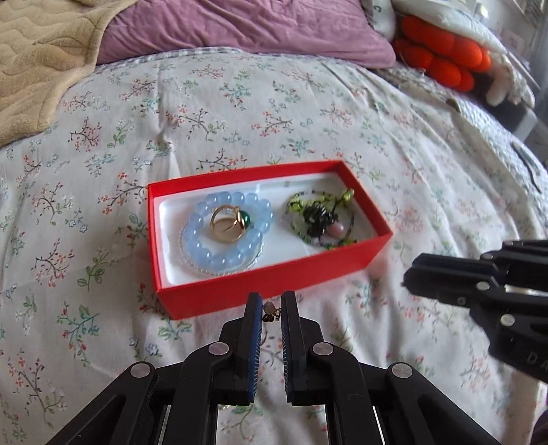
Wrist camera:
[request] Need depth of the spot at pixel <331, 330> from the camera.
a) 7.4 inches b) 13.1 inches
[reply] a)
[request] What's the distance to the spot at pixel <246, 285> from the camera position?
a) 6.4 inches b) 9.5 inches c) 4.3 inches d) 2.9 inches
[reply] a)
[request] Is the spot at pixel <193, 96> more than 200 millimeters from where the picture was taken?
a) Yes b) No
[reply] a)
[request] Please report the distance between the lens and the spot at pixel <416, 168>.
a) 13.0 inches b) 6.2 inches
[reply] a)
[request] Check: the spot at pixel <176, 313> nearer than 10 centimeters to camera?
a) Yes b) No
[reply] b)
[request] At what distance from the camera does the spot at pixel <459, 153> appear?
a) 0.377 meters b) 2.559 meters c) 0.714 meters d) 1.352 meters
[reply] a)
